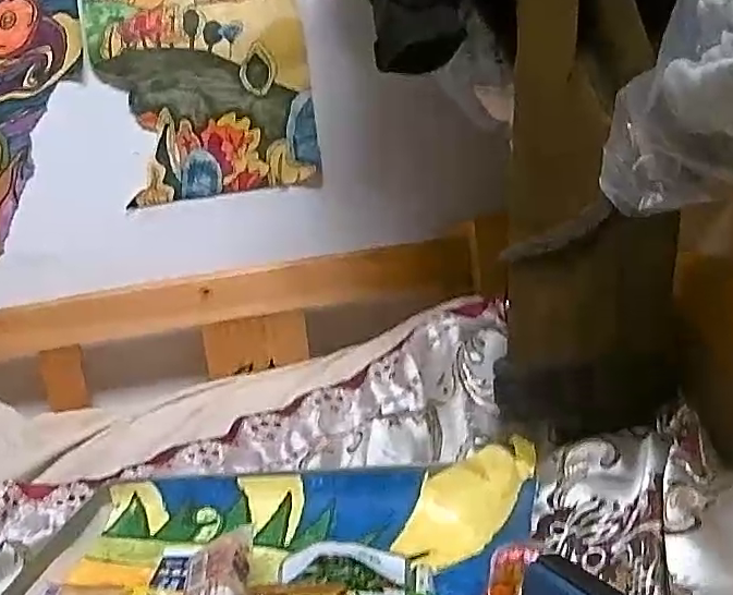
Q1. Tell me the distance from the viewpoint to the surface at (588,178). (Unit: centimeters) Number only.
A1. 54.7

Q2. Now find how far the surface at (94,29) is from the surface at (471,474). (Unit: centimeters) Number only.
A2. 68.9

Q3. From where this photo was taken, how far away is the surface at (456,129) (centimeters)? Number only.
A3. 101.5

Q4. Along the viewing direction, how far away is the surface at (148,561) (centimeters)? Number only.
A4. 59.3

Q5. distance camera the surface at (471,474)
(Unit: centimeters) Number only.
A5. 59.9

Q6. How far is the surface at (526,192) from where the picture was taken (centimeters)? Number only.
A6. 58.6

